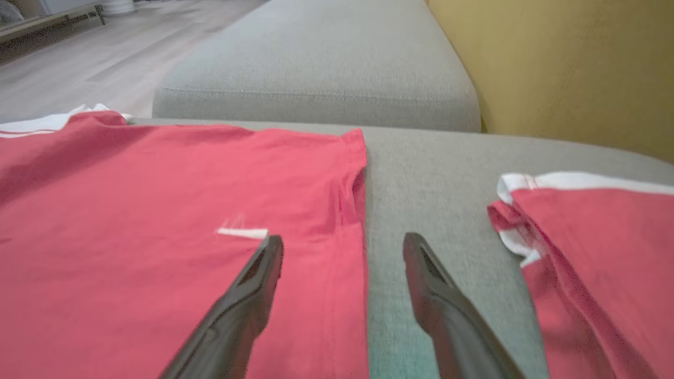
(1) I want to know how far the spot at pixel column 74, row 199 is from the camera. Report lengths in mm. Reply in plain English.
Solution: The spot at pixel column 74, row 199 is at a depth of 195 mm.
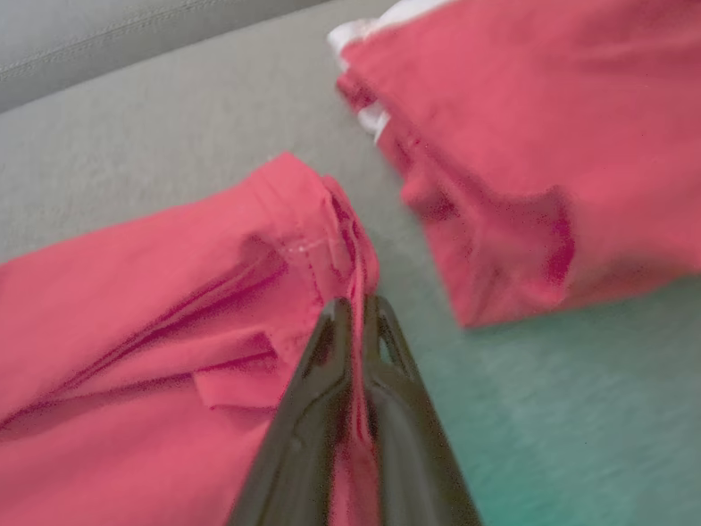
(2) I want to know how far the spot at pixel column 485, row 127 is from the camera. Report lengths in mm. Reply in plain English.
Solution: The spot at pixel column 485, row 127 is at a depth of 126 mm.
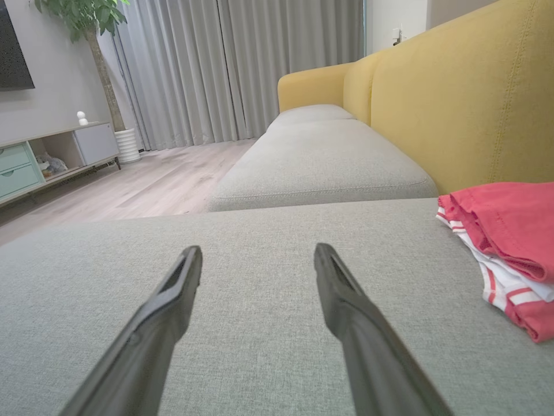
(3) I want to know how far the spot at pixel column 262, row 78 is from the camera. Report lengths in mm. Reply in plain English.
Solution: The spot at pixel column 262, row 78 is at a depth of 3484 mm.
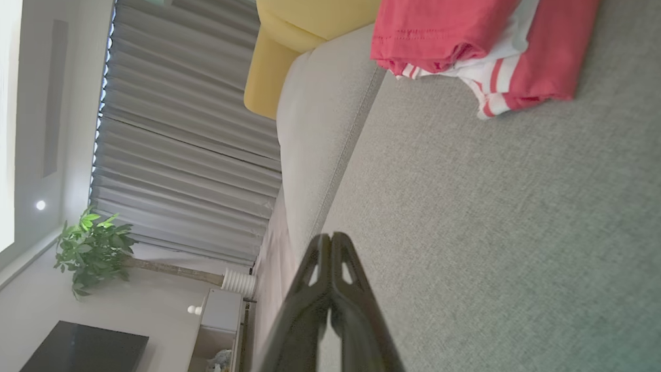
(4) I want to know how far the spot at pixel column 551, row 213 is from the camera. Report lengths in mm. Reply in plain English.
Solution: The spot at pixel column 551, row 213 is at a depth of 134 mm.
